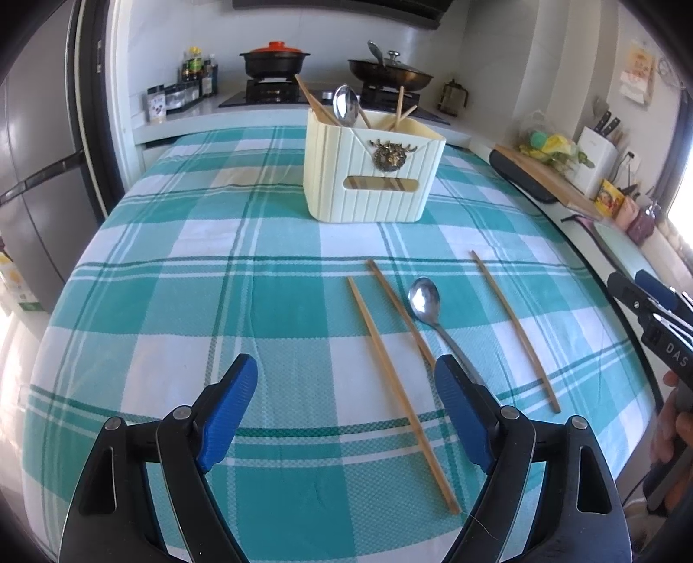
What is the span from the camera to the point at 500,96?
72.6 centimetres

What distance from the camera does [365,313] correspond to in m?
0.24

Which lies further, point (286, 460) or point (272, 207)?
point (272, 207)

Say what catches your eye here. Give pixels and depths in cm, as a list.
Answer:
- teal checked tablecloth (195, 303): 22.2 cm
- metal spoon (427, 303): 24.0 cm
- cream ribbed utensil holder (373, 173): 28.6 cm

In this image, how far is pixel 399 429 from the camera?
172 millimetres

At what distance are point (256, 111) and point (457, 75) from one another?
105.1 centimetres

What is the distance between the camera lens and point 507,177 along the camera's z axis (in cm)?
57.2

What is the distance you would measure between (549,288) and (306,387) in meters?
0.36

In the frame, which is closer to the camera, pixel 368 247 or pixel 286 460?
pixel 286 460

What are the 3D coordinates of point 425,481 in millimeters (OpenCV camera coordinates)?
(57, 135, 143)

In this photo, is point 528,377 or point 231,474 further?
point 528,377

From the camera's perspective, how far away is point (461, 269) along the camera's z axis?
0.30 metres

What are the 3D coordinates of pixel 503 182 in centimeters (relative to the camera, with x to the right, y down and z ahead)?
(42.5, -27.9, 58.3)

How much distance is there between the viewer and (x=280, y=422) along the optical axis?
0.544 ft

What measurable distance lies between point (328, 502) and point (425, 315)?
17.8 cm

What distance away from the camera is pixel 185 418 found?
0.07 m

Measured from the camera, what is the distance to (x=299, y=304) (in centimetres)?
23.9

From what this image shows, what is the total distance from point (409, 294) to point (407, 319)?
0.02m
